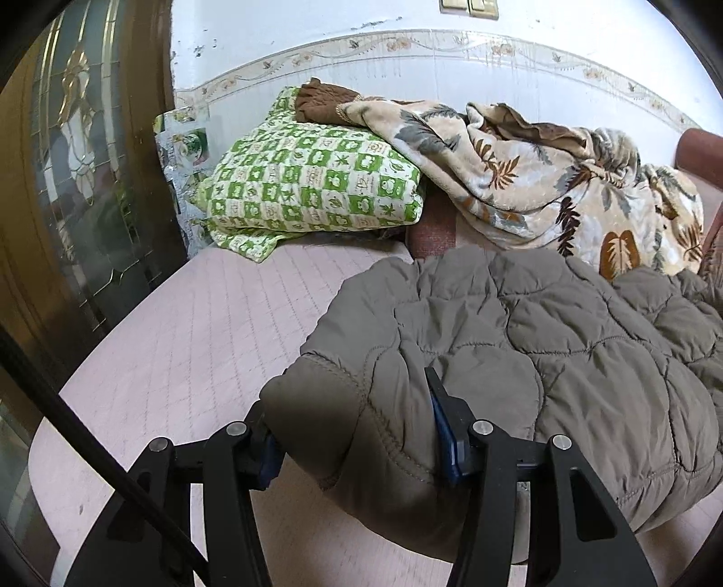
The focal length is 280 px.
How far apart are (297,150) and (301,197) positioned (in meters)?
0.104

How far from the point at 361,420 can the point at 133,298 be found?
3.289 ft

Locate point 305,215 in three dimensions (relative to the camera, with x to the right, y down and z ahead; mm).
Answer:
(-104, -163, 504)

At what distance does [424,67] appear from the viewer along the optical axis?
554mm

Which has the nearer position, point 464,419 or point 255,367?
point 464,419

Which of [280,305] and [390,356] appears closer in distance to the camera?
[390,356]

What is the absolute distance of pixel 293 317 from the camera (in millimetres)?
406

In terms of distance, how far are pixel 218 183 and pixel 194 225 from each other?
341 millimetres

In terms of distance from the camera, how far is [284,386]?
92mm

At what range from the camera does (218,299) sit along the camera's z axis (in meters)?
0.456

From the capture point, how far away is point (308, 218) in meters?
0.507

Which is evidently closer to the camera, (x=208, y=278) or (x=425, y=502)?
(x=425, y=502)

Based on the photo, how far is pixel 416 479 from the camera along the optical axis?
7.6 cm

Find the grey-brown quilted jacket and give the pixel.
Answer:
(542, 325)

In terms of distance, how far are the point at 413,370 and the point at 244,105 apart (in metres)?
1.033

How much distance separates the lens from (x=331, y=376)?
9.6 centimetres

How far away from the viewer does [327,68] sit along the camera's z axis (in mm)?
613

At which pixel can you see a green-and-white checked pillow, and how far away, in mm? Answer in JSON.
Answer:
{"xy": [312, 180], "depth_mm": 460}

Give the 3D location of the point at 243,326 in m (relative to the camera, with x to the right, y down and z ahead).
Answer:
(-0.176, 0.038, 0.394)

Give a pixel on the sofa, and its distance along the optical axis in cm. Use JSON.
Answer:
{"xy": [217, 334], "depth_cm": 38.1}
